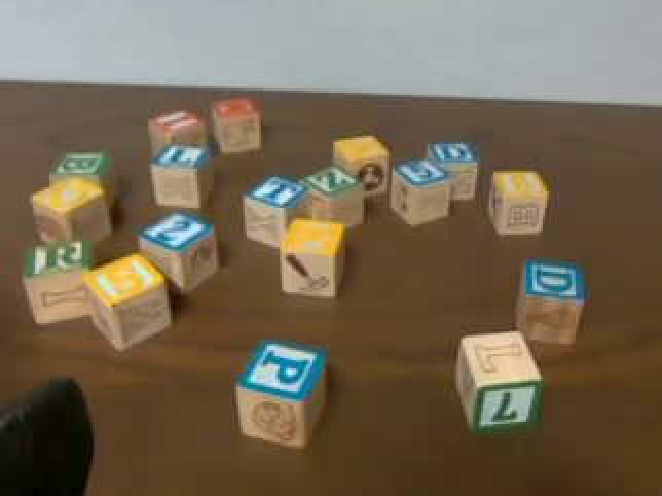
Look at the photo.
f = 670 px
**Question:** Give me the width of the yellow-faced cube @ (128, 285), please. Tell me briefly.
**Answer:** The yellow-faced cube @ (128, 285): about 1.4 inches.

